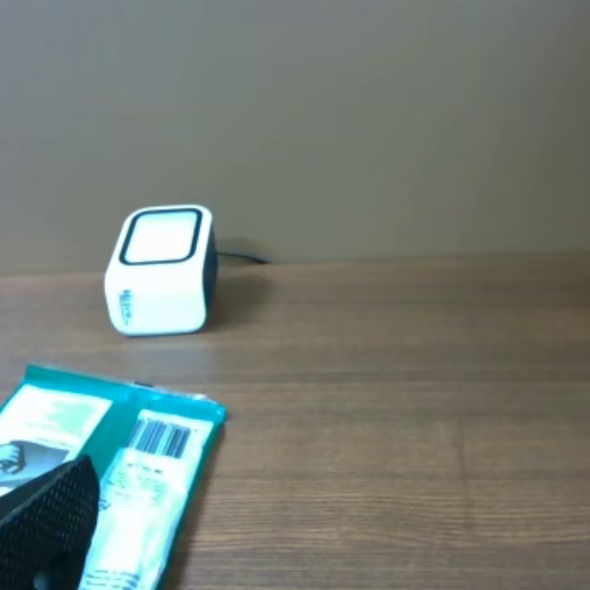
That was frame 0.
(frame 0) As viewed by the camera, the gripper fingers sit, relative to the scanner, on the right.
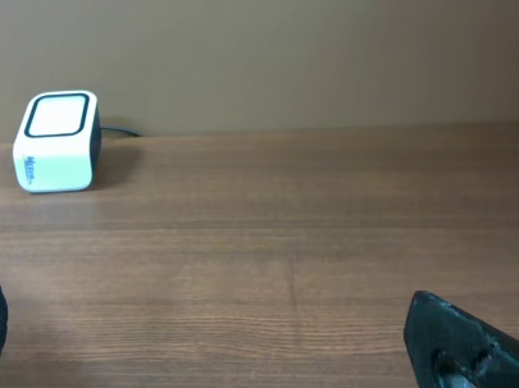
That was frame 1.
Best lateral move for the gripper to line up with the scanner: left.
